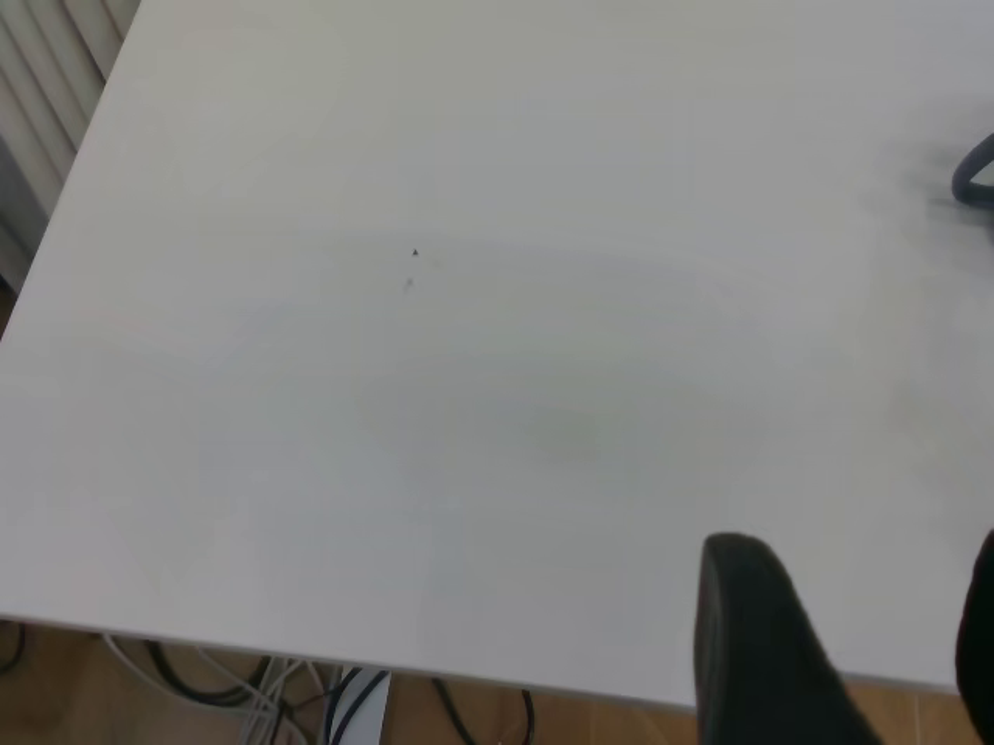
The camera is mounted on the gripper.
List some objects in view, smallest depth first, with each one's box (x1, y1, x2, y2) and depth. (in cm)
white radiator: [0, 0, 140, 290]; 76.7 cm
black cable: [146, 641, 270, 708]; 143.1 cm

